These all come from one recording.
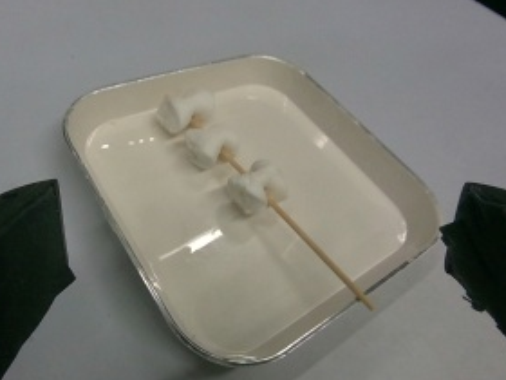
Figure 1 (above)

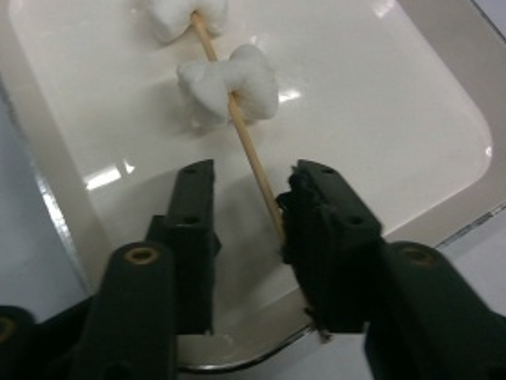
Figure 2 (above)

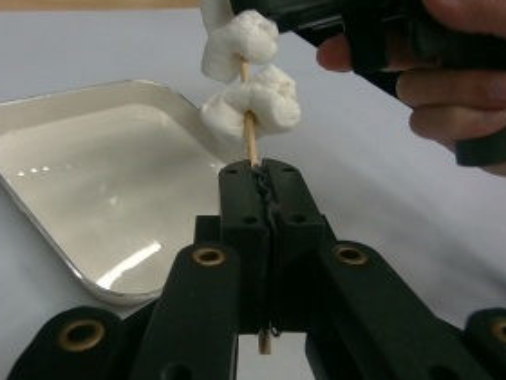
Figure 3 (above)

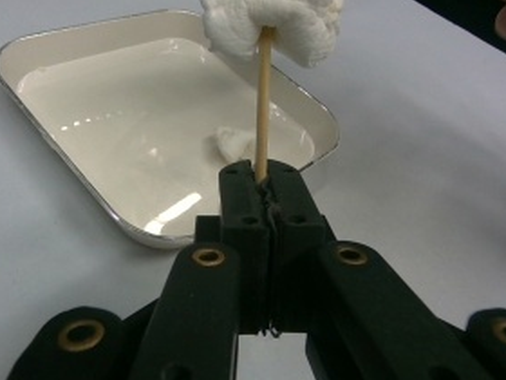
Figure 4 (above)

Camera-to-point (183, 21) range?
~26.5 centimeters
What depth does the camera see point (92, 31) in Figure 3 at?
~35.6 centimeters
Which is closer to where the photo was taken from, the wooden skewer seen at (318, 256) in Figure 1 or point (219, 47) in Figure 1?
The wooden skewer seen at (318, 256) in Figure 1
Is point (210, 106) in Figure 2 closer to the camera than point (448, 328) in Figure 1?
Yes
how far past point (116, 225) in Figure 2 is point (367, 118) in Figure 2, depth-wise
~3.0 centimeters
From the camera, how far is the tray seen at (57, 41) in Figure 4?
~20.8 centimeters
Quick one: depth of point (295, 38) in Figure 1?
~30.8 centimeters
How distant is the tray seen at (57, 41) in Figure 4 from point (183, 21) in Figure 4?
~9.1 centimeters
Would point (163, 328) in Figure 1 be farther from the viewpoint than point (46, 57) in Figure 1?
No
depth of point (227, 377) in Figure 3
~4.8 centimeters
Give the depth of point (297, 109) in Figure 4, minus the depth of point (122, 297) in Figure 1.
9.7 centimeters
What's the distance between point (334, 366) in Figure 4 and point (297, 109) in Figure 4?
~19.6 centimeters
